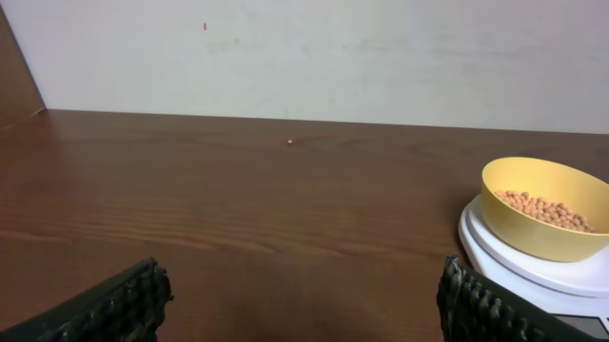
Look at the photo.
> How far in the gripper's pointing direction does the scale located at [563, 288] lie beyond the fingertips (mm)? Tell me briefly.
116 mm along the approach axis.
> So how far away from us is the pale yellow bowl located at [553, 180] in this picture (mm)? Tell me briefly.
319 mm, roughly.
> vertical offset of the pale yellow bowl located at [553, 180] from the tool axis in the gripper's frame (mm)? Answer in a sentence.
Shift 77 mm down.
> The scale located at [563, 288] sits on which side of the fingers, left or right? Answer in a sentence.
I'm going with right.
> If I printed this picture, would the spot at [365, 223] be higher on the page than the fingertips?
Yes.
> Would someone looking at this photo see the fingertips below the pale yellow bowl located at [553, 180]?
Yes.
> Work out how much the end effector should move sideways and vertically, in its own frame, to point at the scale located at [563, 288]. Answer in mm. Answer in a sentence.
Go 214 mm right and 127 mm down.
